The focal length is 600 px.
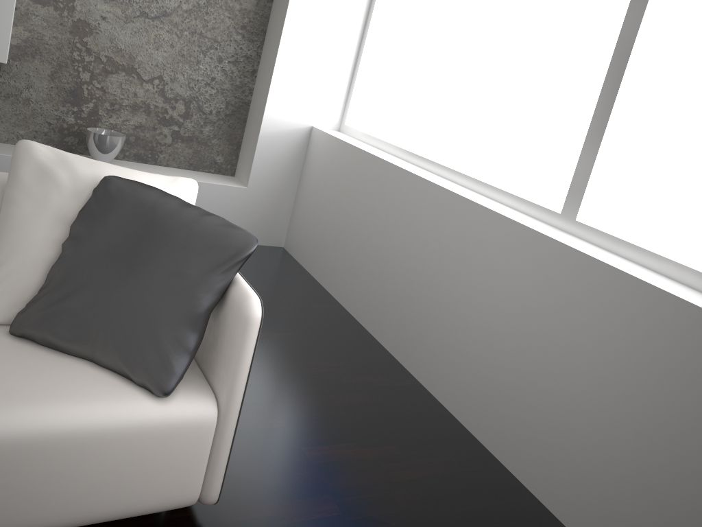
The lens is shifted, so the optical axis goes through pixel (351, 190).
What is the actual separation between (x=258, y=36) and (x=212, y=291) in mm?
2769

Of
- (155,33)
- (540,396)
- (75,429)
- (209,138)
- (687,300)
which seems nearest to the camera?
(75,429)

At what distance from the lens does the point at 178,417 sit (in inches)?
58.4

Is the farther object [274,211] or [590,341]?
[274,211]

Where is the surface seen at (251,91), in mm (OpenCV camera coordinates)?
(-671, -673, 4090)

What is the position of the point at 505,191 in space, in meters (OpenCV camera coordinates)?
(0.70, 0.00, 2.73)

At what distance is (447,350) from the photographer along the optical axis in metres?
2.62

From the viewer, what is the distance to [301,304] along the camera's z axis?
10.8 feet

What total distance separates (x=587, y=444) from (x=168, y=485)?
4.34 ft

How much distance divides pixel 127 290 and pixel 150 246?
13 cm

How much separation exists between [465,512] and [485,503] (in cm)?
11

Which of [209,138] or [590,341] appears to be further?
[209,138]

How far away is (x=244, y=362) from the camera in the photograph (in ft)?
5.01

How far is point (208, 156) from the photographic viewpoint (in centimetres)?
408

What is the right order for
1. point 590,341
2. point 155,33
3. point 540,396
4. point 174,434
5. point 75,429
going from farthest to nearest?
1. point 155,33
2. point 540,396
3. point 590,341
4. point 174,434
5. point 75,429

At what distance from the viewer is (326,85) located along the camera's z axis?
403 centimetres

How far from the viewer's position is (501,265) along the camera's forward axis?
7.91 ft

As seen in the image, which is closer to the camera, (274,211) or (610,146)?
(610,146)

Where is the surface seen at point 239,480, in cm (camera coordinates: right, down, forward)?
(-34, 88, 183)

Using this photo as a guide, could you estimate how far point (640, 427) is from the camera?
183 cm

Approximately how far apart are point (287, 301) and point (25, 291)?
174 centimetres

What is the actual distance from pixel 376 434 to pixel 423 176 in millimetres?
1238

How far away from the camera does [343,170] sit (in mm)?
3613
